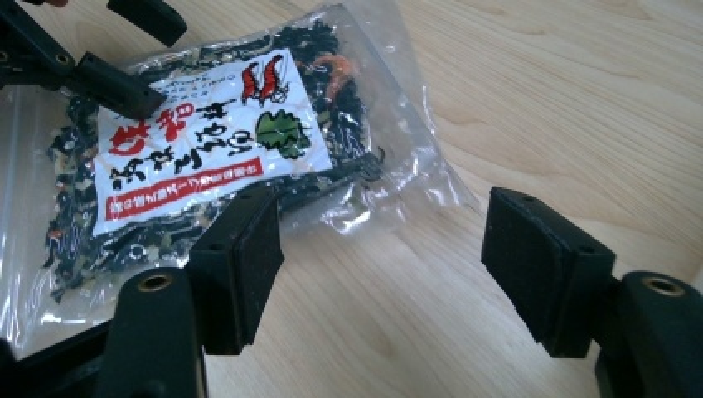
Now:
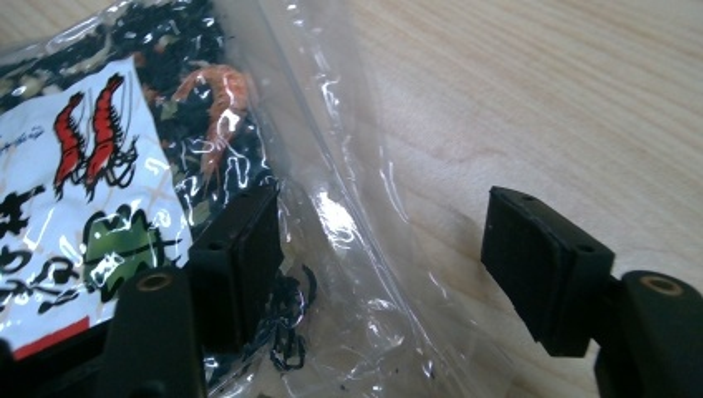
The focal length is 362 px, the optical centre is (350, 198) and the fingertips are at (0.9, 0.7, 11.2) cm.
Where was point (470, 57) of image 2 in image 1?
[470, 78]
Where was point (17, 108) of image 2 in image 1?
[220, 66]
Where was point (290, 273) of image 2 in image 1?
[372, 149]
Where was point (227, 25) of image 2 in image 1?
[342, 38]
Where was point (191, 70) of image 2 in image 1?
[320, 55]
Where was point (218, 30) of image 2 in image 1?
[336, 40]
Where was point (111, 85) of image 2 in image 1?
[275, 59]
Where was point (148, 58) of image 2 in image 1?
[295, 50]
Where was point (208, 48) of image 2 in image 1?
[330, 47]
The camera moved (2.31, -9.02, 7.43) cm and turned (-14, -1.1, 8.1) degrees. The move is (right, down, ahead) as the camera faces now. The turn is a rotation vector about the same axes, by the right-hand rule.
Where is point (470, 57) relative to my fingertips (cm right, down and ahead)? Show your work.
In image 1: (470, 78)
Lens distortion: small
With the camera's turn undone = (470, 78) rotated by (14, 1.1, -8.1) degrees = (467, -52)
Disparity in y = -52 − 57 = -109 px
Pixels from centre = -52 − 198 = -250 px
Depth = (focal length × move down − pixels from centre × move ahead) ÷ disparity = (362 × (-9.02) − (-250) × 7.43) ÷ (-109) = (-3265.24 − (-1857.5)) ÷ (-109) = -1407.74 ÷ (-109) = 12.9 cm
Right of the camera = (x − centre x) × depth ÷ focal length = (470 − 350) × 12.9 ÷ 362 = 4.3 cm
Down from the camera = (y − centre y) × depth ÷ focal length = (57 − 198) × 12.9 ÷ 362 = -5.0 cm
Offset = (right, down, depth) − fingertips = (4.3, -5.0, 12.9) − (0.9, 0.7, 11.2) = (3.4, -5.7, 1.7) cm
If I closed now, would that point be between the fingertips? no
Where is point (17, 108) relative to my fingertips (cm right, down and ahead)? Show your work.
In image 1: (220, 66)
Lens distortion: small
With the camera's turn undone = (220, 66) rotated by (14, 1.1, -8.1) degrees = (186, -22)
Disparity in x = 186 − 17 = 169 px
Pixels from centre = 186 − 350 = -164 px
Depth = (focal length × move right − pixels from centre × move ahead) ÷ disparity = (362 × 2.31 − (-164) × 7.43) ÷ 169 = (836.22 − (-1218.52)) ÷ 169 = 2054.74 ÷ 169 = 12.2 cm
Right of the camera ≈ -11.4 cm
Down from the camera ≈ -3.1 cm
Offset = (right, down, depth) − fingertips = (-11.4, -3.1, 12.2) − (0.9, 0.7, 11.2) = (-12.3, -3.8, 1.0) cm
If I closed now, would that point be between the fingertips? no
